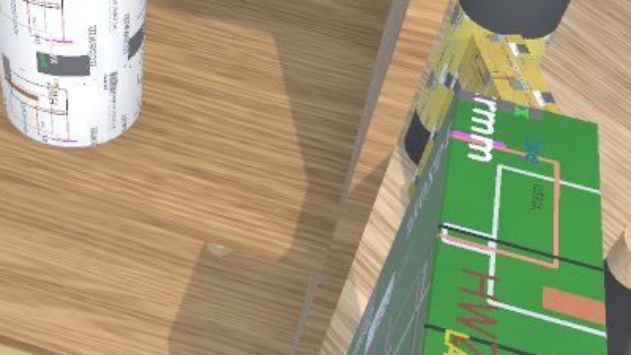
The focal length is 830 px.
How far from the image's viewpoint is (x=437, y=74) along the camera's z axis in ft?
2.245

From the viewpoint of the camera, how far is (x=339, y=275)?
41.5 centimetres

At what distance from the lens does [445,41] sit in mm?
669

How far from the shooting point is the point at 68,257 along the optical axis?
0.582m

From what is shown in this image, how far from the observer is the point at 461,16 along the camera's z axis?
64.4 centimetres

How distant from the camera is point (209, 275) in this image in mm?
596

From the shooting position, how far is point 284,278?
0.607 m
